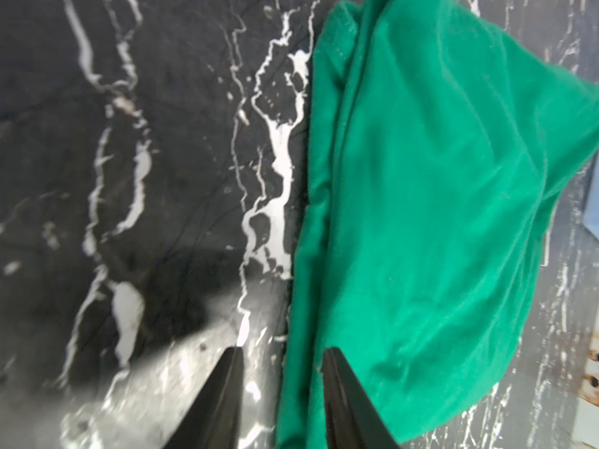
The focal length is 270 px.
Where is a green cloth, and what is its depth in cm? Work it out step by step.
Pixel: (456, 132)
Edges: (430, 429), (470, 12)
Size in pixels = sqrt((470 - 430)**2 + (429 - 12)**2) = 419 px
Actual size ~ 20.5 cm
Depth = focal length * actual size / size in pixels = 270 * 20.5 / 419 = 13.2 cm
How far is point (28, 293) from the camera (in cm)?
7.4
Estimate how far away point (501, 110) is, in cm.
13.3
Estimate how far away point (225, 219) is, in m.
0.10
